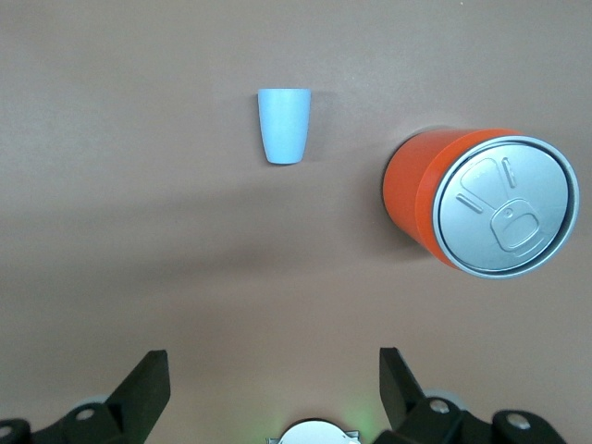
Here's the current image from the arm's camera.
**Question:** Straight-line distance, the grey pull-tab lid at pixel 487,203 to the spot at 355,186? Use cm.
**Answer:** Roughly 23.3cm in a straight line.

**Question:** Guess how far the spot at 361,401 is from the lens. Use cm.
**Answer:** 69.7cm from the camera.

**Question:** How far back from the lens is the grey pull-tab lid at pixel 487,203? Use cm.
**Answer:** Close to 39.7cm.

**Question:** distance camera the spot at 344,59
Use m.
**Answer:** Depth: 0.548m.

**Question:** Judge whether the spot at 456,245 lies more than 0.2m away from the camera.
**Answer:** yes

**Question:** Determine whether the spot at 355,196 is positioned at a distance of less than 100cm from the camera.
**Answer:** yes

